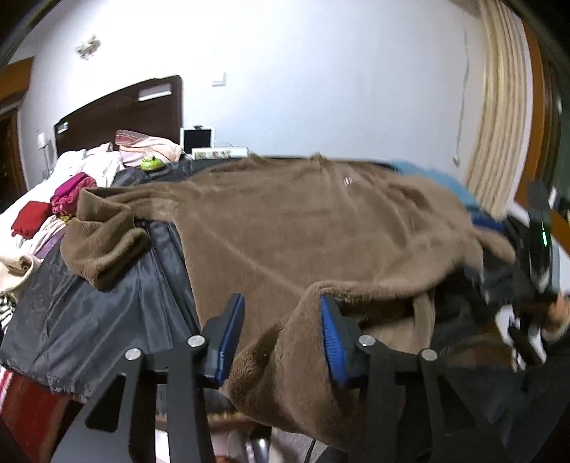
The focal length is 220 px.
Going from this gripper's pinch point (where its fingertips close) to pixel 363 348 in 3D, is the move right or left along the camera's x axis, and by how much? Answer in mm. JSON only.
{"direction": "right", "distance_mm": 30}

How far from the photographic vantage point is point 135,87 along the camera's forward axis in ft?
3.127

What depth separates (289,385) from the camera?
0.089 meters

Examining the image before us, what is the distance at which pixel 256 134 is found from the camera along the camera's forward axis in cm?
116.6

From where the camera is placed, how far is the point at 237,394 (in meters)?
0.092

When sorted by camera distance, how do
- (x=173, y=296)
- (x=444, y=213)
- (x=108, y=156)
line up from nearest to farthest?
(x=173, y=296)
(x=444, y=213)
(x=108, y=156)

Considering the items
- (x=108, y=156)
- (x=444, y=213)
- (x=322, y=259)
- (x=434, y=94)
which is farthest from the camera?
(x=108, y=156)

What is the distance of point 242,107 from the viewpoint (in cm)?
107.9

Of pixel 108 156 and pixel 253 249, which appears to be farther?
pixel 108 156

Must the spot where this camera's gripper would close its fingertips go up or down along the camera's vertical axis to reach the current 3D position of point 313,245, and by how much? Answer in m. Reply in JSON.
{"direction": "up", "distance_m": 0.033}

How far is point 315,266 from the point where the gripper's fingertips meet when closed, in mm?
119

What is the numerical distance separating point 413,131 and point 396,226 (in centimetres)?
114.0

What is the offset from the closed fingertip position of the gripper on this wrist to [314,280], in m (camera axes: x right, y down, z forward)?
(0.035, 0.003, 0.093)

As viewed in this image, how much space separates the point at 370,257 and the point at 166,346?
24.5cm

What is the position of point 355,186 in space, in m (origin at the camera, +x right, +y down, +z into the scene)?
(0.165, -0.128, 0.453)

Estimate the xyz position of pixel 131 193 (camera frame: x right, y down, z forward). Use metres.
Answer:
(-0.268, -0.090, 0.318)

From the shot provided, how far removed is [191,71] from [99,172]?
0.854 m

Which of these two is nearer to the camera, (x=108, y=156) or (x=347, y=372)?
(x=347, y=372)

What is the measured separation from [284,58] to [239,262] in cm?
123.7

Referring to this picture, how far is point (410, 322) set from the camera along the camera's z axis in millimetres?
151

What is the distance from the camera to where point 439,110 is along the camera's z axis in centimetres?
89.2

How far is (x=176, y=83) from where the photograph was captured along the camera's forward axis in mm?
956

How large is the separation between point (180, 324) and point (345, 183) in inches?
16.98

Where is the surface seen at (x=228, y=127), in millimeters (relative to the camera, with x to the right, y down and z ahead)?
(-315, -700, 1153)

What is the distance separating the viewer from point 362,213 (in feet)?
1.164

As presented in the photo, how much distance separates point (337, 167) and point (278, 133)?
0.753 m

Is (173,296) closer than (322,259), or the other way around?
(173,296)
